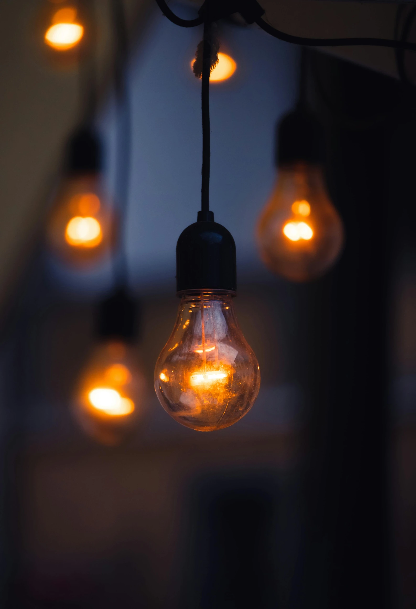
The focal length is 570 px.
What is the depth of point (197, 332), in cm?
31.3
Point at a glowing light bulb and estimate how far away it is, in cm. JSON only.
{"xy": [300, 204], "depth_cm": 43.4}
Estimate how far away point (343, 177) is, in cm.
43.8
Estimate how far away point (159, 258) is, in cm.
42.2
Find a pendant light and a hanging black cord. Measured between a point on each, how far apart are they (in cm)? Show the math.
Pendant light: at (206, 310), depth: about 31.5 cm
Hanging black cord: at (205, 120), depth: about 32.0 cm
Gap in the image plane: about 10.6 cm
Depth gap = 32.0 - 31.5 = 0.5 cm
Total distance = sqrt(gap in the image plane^2 + depth gap^2) = sqrt(10.6^2 + 0.5^2) = 10.6 cm
